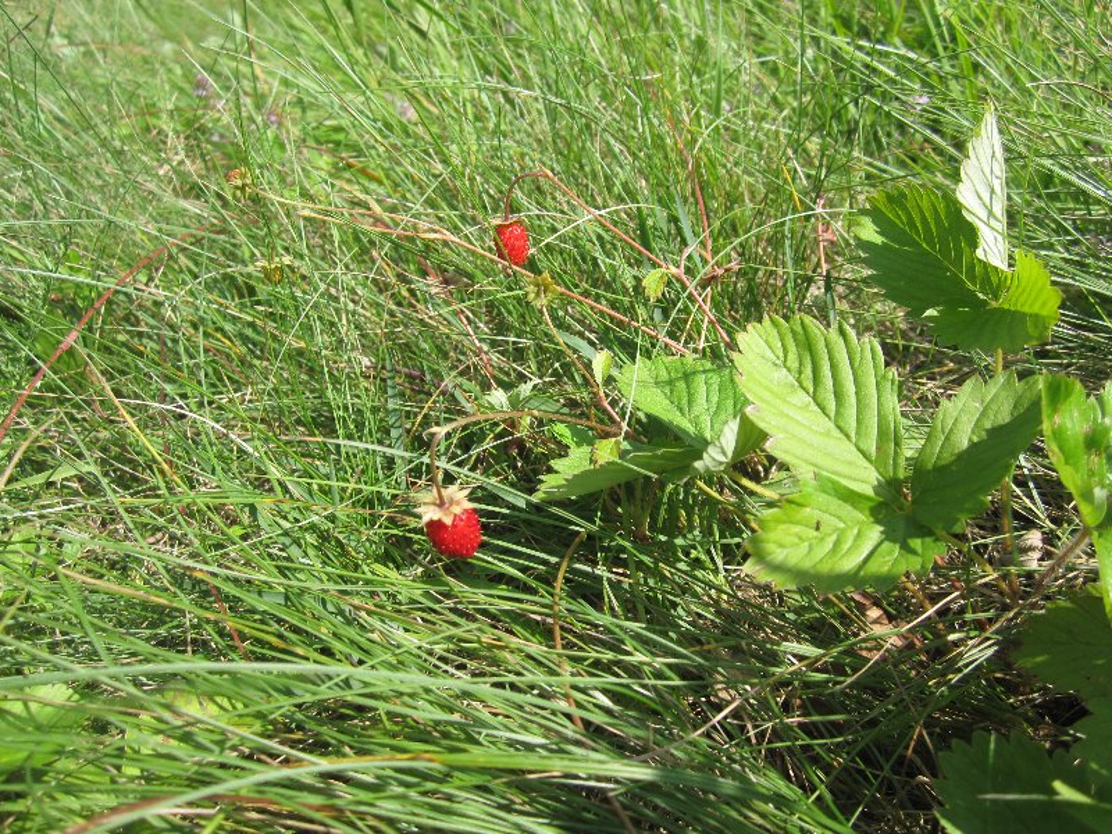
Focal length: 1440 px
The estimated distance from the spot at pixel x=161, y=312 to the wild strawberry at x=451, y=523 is 140 millimetres.
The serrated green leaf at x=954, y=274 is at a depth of 323 millimetres.
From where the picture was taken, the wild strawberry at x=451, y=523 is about 295 millimetres away.
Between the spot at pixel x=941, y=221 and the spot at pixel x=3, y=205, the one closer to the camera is the spot at pixel x=941, y=221.
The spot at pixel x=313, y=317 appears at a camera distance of 369 millimetres.
